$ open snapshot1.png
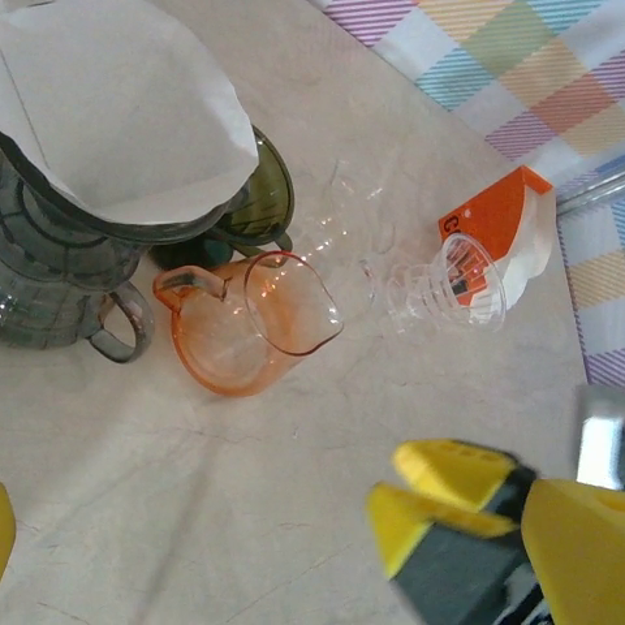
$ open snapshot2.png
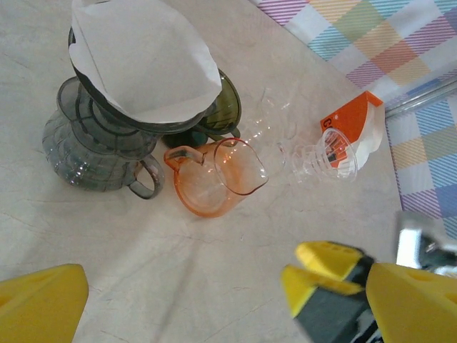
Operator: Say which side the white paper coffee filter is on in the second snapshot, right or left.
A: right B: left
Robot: B
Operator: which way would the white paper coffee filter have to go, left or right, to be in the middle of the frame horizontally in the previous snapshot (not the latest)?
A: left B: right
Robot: B
